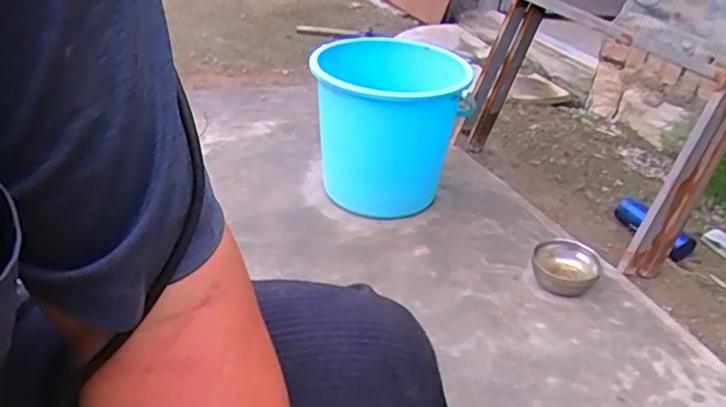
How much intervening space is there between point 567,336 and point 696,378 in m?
0.201

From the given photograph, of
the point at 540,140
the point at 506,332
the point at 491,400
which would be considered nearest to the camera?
the point at 491,400

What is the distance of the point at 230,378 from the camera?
0.903 feet

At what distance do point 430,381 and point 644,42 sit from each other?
5.517 ft

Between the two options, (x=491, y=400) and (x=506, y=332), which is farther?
(x=506, y=332)

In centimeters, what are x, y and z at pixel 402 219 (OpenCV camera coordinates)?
(8.9, 3.6, 136.3)

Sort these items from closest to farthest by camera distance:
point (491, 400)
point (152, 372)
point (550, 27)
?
1. point (152, 372)
2. point (491, 400)
3. point (550, 27)

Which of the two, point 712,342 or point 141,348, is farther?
point 712,342

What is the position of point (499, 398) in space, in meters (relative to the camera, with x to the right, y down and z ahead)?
(0.213, 0.306, 0.956)

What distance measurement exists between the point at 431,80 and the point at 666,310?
2.199 feet

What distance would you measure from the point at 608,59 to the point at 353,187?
3.440 feet

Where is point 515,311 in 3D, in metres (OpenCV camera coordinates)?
(0.280, 0.198, 1.119)

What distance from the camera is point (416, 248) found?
1287mm

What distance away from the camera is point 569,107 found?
206.1cm

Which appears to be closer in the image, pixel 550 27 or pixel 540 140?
pixel 540 140

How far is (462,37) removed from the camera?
2.686 metres

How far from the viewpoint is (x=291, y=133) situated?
1775mm

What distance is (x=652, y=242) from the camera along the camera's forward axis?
121.1cm

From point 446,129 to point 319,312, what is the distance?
109.2cm

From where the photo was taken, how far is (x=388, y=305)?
1.299ft

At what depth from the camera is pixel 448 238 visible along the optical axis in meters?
1.308

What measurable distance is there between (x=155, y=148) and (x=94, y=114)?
3.3 centimetres

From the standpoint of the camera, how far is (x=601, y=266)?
3.922 ft
